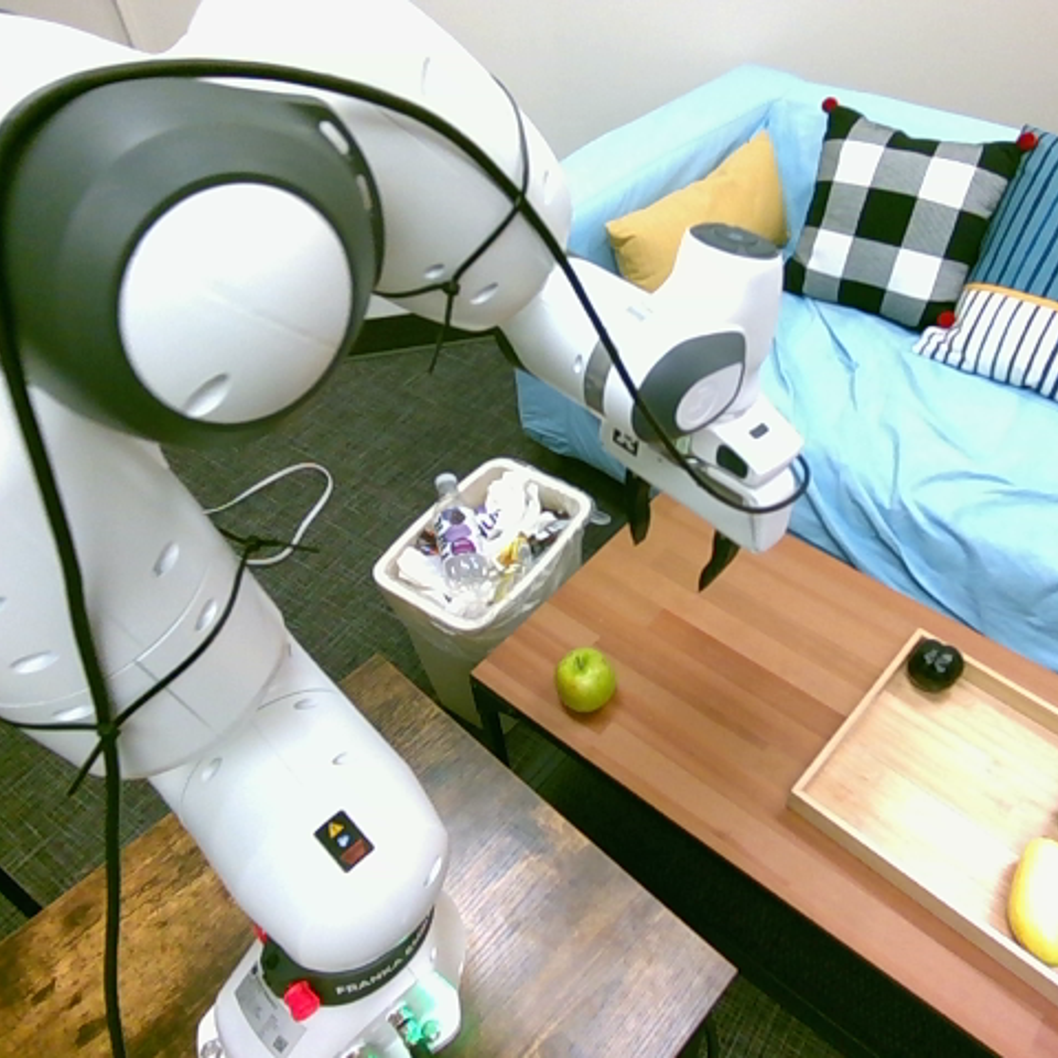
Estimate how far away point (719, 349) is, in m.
0.642
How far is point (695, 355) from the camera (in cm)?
62.5
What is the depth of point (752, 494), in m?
0.736
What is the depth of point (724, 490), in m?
0.772
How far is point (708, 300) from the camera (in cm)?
63.9
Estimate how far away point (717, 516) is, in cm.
79.0
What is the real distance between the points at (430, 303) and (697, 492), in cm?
40.0
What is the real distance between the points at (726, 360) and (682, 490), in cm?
19.0
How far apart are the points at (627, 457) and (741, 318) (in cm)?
22.8
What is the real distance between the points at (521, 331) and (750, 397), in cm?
20.3
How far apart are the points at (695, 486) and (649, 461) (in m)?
0.058
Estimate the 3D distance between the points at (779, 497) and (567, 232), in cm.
37.1
